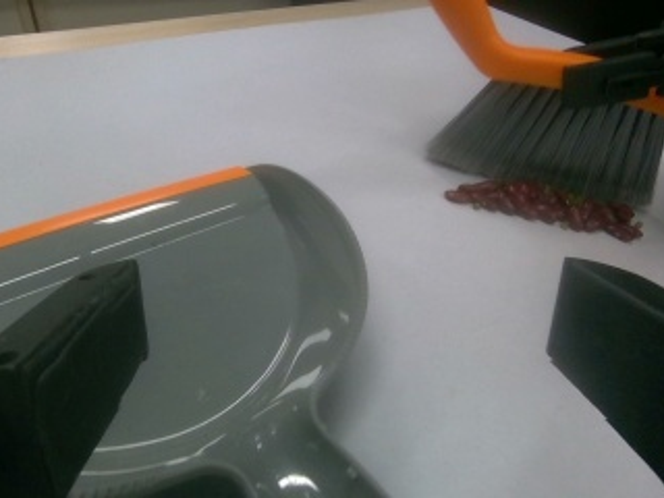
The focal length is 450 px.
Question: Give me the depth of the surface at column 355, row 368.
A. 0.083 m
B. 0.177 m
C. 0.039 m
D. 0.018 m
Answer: B

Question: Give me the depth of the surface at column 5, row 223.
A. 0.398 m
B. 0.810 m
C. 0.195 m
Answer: C

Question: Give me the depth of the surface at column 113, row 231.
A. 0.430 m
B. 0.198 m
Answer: B

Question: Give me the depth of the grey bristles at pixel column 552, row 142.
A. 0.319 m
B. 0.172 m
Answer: A

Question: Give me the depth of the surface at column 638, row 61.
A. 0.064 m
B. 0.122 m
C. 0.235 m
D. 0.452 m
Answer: C

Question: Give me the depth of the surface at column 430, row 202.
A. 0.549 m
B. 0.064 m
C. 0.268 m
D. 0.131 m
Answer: C

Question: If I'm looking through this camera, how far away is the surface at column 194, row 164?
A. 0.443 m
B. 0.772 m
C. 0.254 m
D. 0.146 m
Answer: C

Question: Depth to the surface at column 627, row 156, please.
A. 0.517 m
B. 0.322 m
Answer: B

